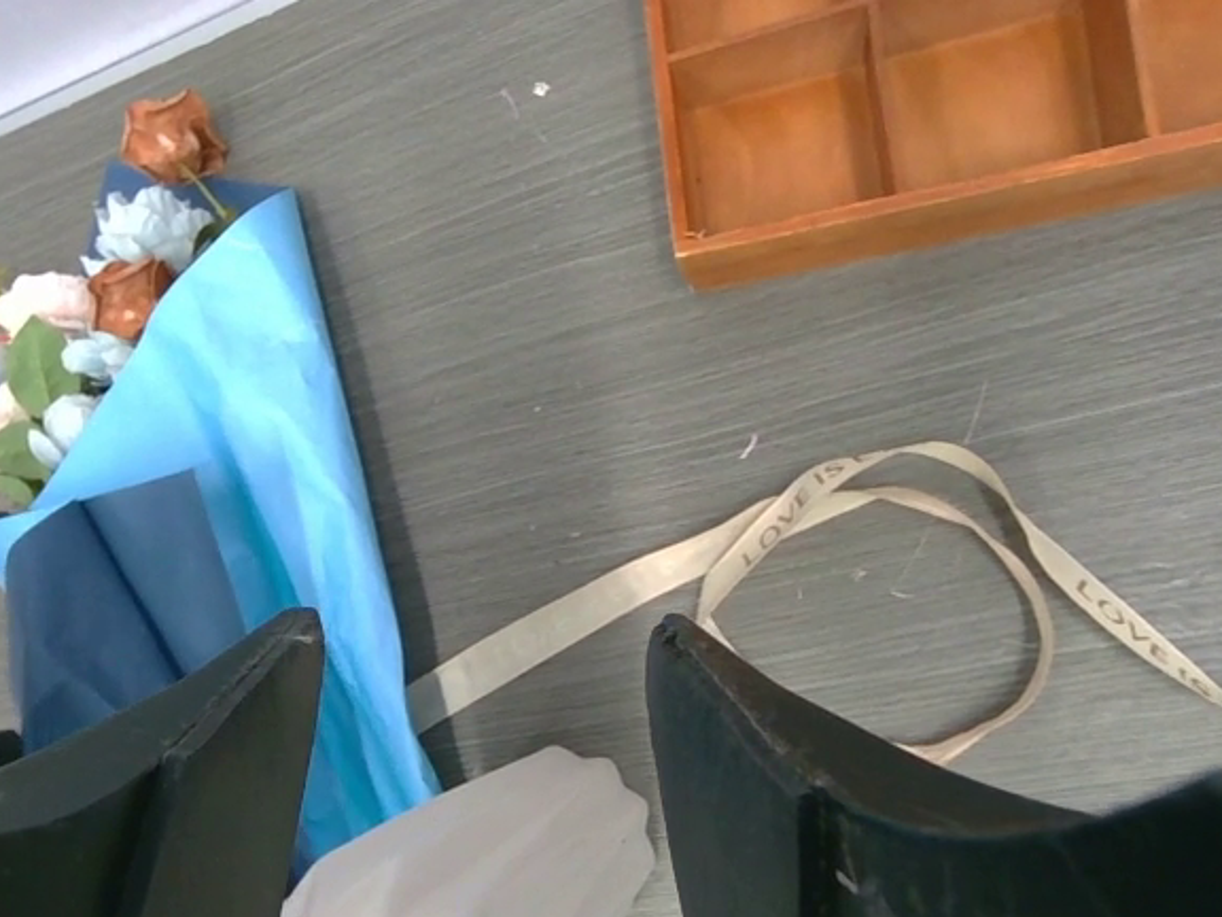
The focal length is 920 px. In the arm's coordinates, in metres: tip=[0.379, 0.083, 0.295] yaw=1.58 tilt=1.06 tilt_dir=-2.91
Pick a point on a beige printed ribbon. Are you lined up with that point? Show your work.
Beige printed ribbon: at (722, 552)
Going straight down, the gripper lands at: (714, 644)
Error right in the picture ≈ 0.005 m
Error up in the picture ≈ 0.040 m
Picture right, in the arm's axes = (cos(yaw), sin(yaw)) = (cos(1.58), sin(1.58)) = (-0.009, 1.000)
Picture up, in the arm's axes = (-sin(yaw), cos(yaw)) = (-1.000, -0.009)
Move = error right × picture right + error up × picture up = 0.005 × (-0.009, 1.000) + 0.040 × (-1.000, -0.009) = (-0.040, 0.005) m
New position = tip + move = (0.379, 0.083) + (-0.040, 0.005) = (0.339, 0.088) m
Distance to move = √((-0.040)² + 0.005²) = 0.040 m
Lined up (within 0.02 m)? 0.040 ≥ 0.02, so no
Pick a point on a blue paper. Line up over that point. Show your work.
Blue paper: at (223, 412)
Going straight down, the gripper lands at: (714, 644)
Error right in the picture ≈ -0.215 m
Error up in the picture ≈ 0.109 m
Picture right, in the arm's axes = (cos(yaw), sin(yaw)) = (cos(1.58), sin(1.58)) = (-0.009, 1.000)
Picture up, in the arm's axes = (-sin(yaw), cos(yaw)) = (-1.000, -0.009)
Move = error right × picture right + error up × picture up = -0.215 × (-0.009, 1.000) + 0.109 × (-1.000, -0.009) = (-0.107, -0.216) m
New position = tip + move = (0.379, 0.083) + (-0.107, -0.216) = (0.272, -0.133) m
Distance to move = √((-0.107)² + (-0.216)²) = 0.241 m
Lined up already (within 0.02 m)? 0.241 ≥ 0.02, so no
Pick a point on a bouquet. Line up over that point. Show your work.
Bouquet: at (160, 468)
Going straight down, the gripper lands at: (714, 644)
Error right in the picture ≈ -0.249 m
Error up in the picture ≈ 0.084 m
Picture right, in the arm's axes = (cos(yaw), sin(yaw)) = (cos(1.58), sin(1.58)) = (-0.009, 1.000)
Picture up, in the arm's axes = (-sin(yaw), cos(yaw)) = (-1.000, -0.009)
Move = error right × picture right + error up × picture up = -0.249 × (-0.009, 1.000) + 0.084 × (-1.000, -0.009) = (-0.082, -0.250) m
New position = tip + move = (0.379, 0.083) + (-0.082, -0.250) = (0.297, -0.167) m
Distance to move = √((-0.082)² + (-0.250)²) = 0.263 m
Lined up already (within 0.02 m)? 0.263 ≥ 0.02, so no
